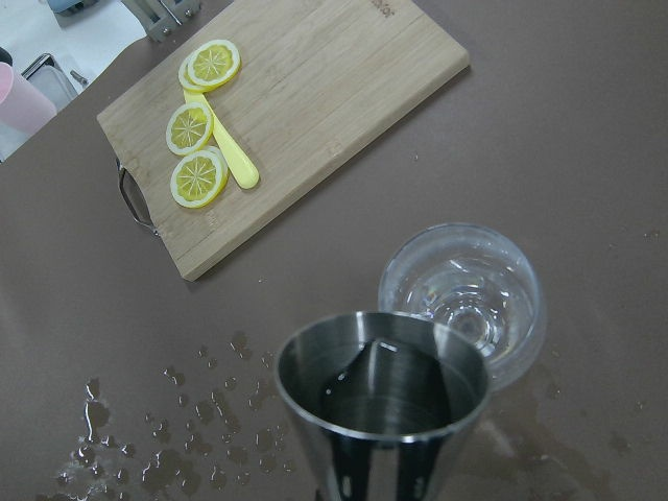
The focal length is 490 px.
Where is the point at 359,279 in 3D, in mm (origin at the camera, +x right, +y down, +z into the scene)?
(21, 22, 415)

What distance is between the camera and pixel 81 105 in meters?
0.579

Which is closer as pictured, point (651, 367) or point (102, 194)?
point (651, 367)

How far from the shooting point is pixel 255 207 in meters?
0.447

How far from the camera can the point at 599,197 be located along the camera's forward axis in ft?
1.220

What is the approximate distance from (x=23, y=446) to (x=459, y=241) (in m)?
0.486

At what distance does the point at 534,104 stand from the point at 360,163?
155 millimetres

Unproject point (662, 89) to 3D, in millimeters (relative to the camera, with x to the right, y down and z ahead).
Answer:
(257, -129, 378)

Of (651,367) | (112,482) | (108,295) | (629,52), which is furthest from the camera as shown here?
(108,295)

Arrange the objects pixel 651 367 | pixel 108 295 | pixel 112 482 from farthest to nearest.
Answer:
pixel 108 295
pixel 112 482
pixel 651 367

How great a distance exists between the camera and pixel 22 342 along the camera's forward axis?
0.512m

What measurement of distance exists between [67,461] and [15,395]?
100mm

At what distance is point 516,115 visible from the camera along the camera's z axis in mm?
410

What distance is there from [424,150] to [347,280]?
13.3 centimetres

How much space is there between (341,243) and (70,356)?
30.0 cm

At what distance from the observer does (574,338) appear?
352mm

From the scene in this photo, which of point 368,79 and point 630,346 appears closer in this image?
point 630,346

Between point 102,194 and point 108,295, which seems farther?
point 102,194

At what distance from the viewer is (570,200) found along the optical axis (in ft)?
1.241

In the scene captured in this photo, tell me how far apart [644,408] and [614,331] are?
0.176ft

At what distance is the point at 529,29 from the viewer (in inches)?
16.81

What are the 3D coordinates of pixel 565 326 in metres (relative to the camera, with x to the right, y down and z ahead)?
(0.169, 0.053, 0.356)

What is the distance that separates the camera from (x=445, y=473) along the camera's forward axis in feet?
0.751
